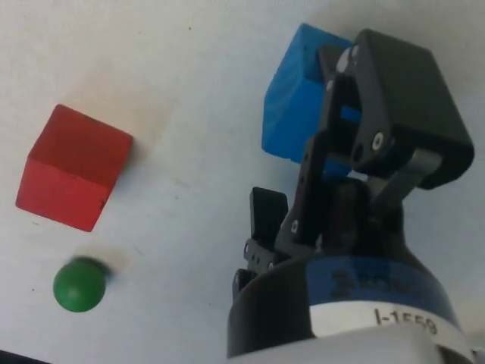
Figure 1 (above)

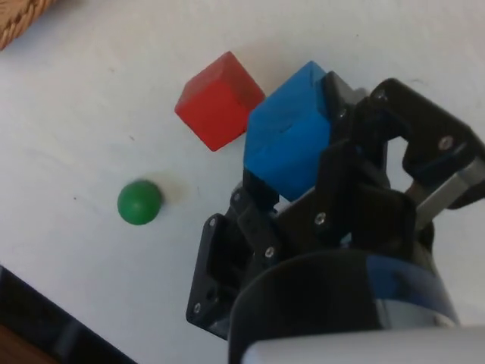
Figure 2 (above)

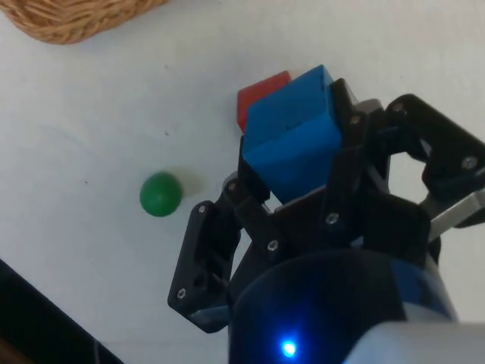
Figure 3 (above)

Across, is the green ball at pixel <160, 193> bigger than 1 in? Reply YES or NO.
YES
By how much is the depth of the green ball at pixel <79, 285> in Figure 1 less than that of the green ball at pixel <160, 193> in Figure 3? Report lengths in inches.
2.8 in
